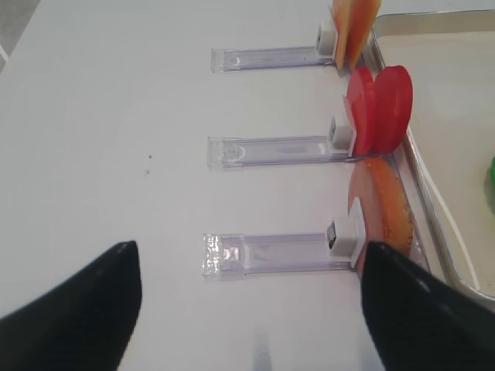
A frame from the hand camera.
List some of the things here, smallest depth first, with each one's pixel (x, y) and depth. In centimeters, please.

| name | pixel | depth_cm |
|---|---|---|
| orange round slice | [387, 218] | 24.0 |
| white plastic block | [346, 236] | 29.0 |
| clear plastic rail | [227, 254] | 33.2 |
| red round disc | [393, 86] | 33.4 |
| red round disc | [360, 95] | 33.9 |
| white plastic block | [341, 134] | 36.4 |
| clear plastic rail | [223, 153] | 39.9 |
| white plastic block | [326, 46] | 45.7 |
| beige tray | [449, 57] | 46.3 |
| clear plastic rail | [223, 60] | 48.8 |

